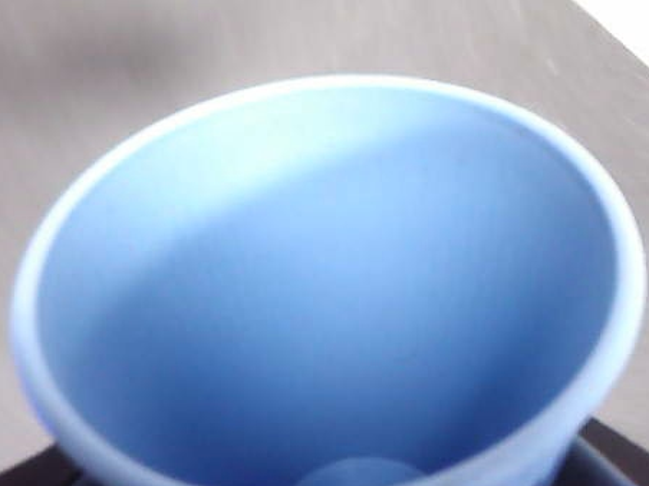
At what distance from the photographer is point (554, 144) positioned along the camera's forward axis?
9.0 centimetres

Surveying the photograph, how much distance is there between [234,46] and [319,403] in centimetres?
32.6

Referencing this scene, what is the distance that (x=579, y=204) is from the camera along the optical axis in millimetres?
87

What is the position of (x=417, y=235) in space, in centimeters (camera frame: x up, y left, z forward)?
(0.1, -1.7, 11.8)

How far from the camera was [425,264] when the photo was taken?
0.395ft

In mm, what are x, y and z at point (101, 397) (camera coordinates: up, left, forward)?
(-22, 31, 92)

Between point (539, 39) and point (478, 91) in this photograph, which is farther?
point (539, 39)

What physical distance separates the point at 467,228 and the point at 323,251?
1.12 inches

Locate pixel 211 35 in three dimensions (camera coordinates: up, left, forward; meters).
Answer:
(0.131, 0.071, 0.418)

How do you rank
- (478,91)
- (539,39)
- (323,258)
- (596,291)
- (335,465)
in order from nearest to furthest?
(596,291) < (323,258) < (335,465) < (478,91) < (539,39)

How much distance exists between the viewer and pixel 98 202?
0.312 ft

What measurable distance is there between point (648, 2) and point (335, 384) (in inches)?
24.95

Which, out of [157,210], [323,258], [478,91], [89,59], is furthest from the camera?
[478,91]

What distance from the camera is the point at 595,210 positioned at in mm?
83

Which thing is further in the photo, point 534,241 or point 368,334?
point 368,334

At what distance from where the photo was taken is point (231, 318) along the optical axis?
0.12 metres

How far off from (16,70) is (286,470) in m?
0.28

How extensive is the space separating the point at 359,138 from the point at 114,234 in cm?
4.3

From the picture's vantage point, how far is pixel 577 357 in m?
0.09

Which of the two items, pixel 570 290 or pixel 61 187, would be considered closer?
pixel 570 290

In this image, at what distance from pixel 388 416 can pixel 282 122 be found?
7.4 cm

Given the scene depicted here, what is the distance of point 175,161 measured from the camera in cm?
10.5

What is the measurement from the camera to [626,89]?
0.62 metres
